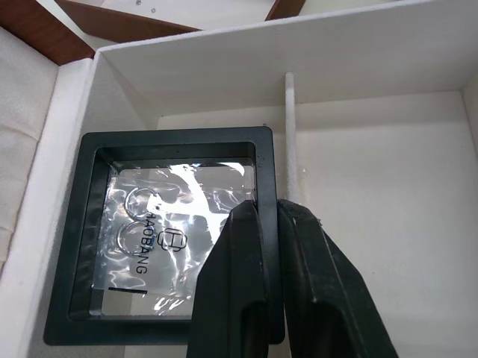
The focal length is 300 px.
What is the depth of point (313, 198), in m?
0.14
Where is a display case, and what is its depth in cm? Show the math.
Location: (168, 232)
Edges: (163, 130), (164, 344)
Size in the image = sqrt((164 - 163)^2 + (344 - 130)^2) = 214 px
Physical size ≈ 6.5 cm
Depth = focal length * physical size / size in the image = 300 * 6.5 / 214 = 9.1 cm
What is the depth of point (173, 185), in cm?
10.7
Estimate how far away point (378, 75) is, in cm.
13.0
